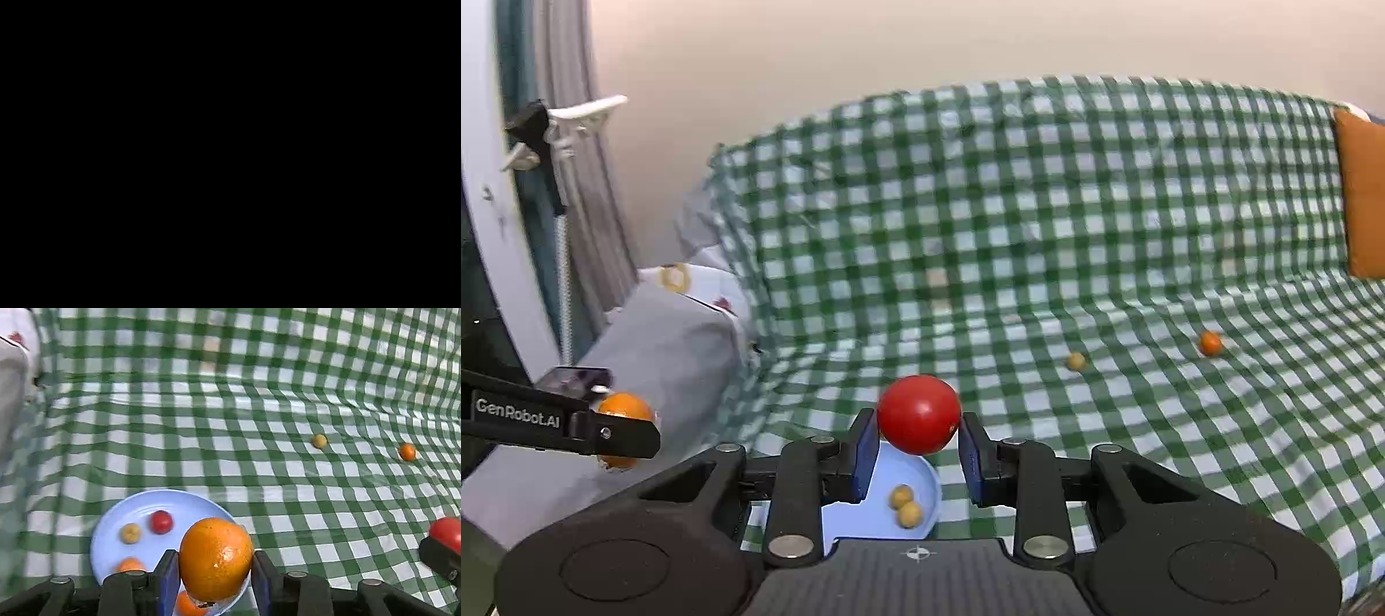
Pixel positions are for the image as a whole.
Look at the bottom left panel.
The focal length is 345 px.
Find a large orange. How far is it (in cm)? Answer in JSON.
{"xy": [215, 560], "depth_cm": 13.2}
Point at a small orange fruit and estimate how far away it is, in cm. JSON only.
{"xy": [407, 452], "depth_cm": 67.4}
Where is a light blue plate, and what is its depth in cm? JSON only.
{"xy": [116, 527], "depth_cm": 42.6}
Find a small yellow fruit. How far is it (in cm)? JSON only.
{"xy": [319, 441], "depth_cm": 64.1}
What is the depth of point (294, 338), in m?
0.71
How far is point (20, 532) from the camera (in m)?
0.37
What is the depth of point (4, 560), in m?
0.33
